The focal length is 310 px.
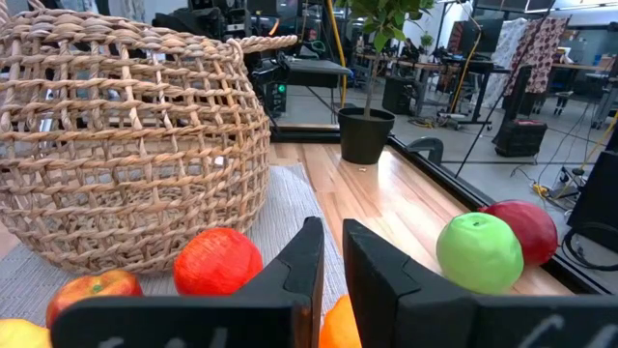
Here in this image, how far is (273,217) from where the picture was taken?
43.2 cm

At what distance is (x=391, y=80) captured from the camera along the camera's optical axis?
521.8cm

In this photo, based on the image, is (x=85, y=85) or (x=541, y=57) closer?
(x=85, y=85)

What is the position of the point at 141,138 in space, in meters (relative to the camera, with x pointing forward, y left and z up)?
(0.234, 0.125, 0.029)

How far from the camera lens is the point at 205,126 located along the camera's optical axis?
0.259m

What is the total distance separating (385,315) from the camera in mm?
68

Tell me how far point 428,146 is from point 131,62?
2.058ft

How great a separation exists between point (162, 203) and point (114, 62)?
0.367 ft

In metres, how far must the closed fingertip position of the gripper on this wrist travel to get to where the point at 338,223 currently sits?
0.328

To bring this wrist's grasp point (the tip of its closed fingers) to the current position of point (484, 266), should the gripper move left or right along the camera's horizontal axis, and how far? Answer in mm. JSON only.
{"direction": "right", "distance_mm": 161}

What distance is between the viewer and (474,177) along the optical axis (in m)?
2.977

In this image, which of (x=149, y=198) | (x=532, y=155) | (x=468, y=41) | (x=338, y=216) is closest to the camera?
(x=149, y=198)

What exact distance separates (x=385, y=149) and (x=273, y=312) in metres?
0.759

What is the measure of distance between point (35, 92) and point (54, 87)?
0.016 metres

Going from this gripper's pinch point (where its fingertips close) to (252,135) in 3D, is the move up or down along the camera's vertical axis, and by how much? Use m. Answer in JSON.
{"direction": "up", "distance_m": 0.058}

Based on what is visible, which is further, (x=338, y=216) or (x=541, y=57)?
(x=541, y=57)

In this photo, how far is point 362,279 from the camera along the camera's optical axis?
8.4 cm

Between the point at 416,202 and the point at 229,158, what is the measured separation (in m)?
0.341

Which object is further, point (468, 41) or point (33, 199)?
point (468, 41)

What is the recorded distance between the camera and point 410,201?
20.27 inches

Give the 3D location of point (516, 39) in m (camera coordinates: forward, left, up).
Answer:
(4.555, -3.070, 2.025)

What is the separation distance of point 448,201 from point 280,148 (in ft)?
1.202

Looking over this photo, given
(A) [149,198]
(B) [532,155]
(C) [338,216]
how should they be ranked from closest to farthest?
(A) [149,198] → (C) [338,216] → (B) [532,155]

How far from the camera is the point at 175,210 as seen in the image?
0.878 feet

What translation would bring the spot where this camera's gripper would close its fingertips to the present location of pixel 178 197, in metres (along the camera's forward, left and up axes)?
(0.158, 0.121, 0.001)

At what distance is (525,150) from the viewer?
3661 mm

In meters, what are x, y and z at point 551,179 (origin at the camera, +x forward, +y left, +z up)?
(3.076, -2.428, -0.025)
